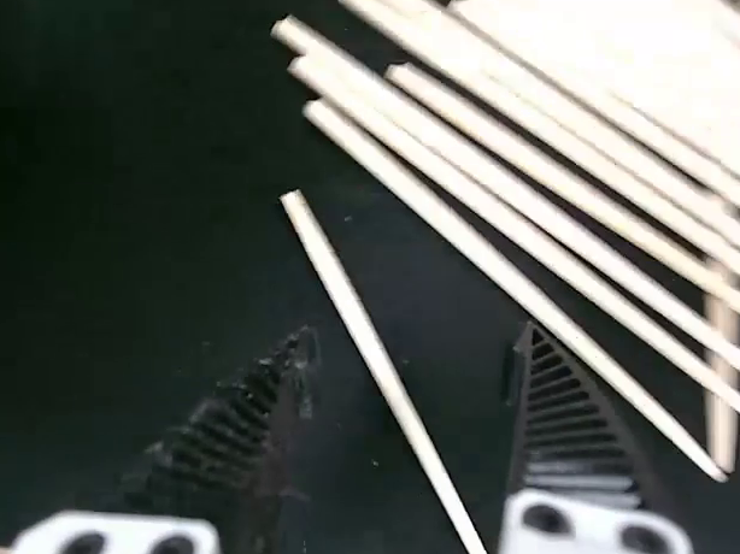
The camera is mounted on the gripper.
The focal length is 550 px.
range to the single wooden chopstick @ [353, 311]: 6.8 inches
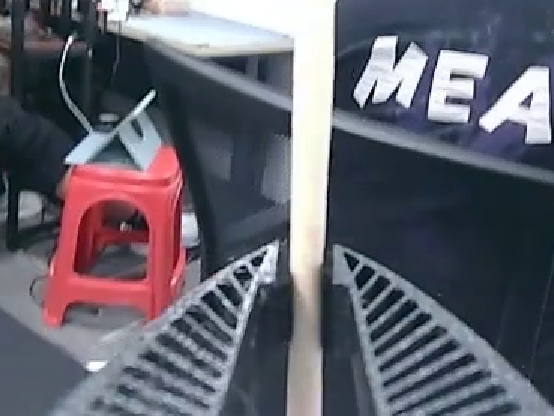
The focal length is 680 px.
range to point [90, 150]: 77.0 inches
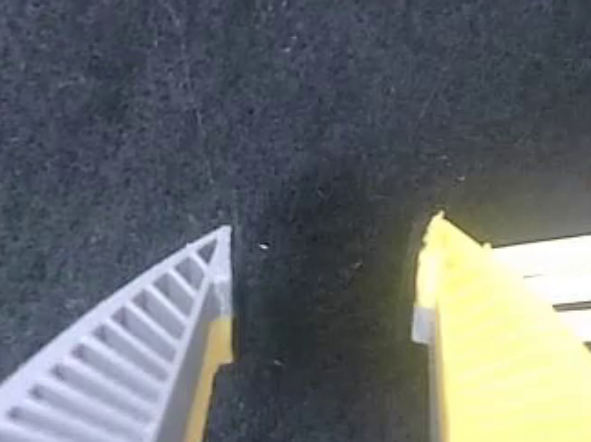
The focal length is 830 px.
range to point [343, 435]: 5.9 inches
